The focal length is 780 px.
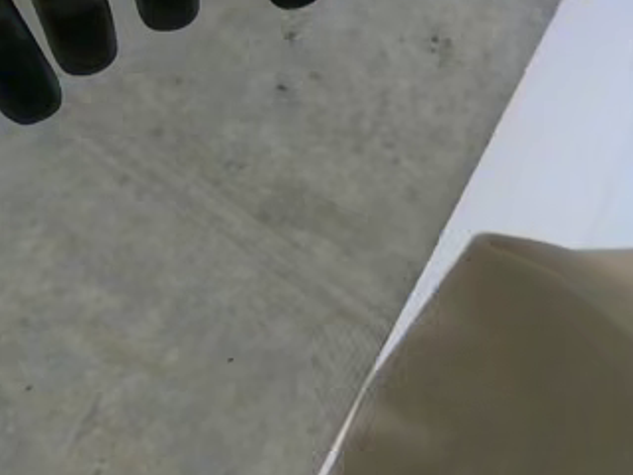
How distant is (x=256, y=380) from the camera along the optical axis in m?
0.492

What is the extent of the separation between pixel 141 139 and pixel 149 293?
0.321 ft

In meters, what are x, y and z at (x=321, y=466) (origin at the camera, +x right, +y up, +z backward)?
(0.003, -0.150, -0.498)

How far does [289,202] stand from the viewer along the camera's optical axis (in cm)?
52.7

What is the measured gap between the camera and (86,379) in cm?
44.9

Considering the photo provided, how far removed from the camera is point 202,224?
1.635ft

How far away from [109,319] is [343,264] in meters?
0.162

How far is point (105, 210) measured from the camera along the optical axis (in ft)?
1.557

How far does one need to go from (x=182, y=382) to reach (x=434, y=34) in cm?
32.5

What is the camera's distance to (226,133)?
51.8 cm

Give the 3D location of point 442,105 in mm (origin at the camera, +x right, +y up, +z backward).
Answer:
(94, 98, -593)

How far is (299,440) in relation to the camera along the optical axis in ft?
1.626

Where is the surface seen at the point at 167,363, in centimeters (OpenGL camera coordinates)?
(-9.1, -7.7, -47.1)

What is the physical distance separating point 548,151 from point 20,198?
1.103ft

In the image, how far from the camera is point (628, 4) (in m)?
0.553

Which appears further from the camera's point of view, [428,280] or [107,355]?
[428,280]

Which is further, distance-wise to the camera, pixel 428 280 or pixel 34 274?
pixel 428 280

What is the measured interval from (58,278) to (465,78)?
1.116ft

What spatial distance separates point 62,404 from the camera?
17.37 inches

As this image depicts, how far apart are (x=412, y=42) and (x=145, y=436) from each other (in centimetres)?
34.4
